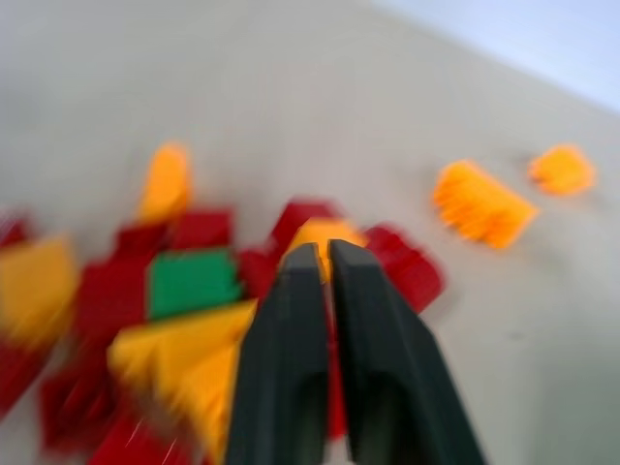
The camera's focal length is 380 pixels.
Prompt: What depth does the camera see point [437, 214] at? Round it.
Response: 27 cm.

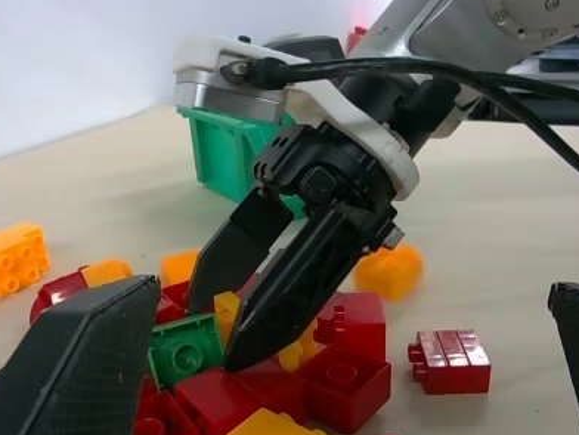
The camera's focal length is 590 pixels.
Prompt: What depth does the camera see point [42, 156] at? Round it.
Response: 69 cm.

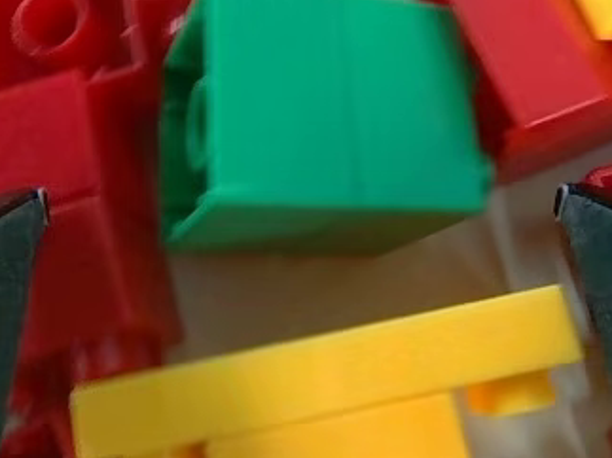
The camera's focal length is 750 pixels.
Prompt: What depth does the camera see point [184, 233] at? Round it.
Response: 10 cm.

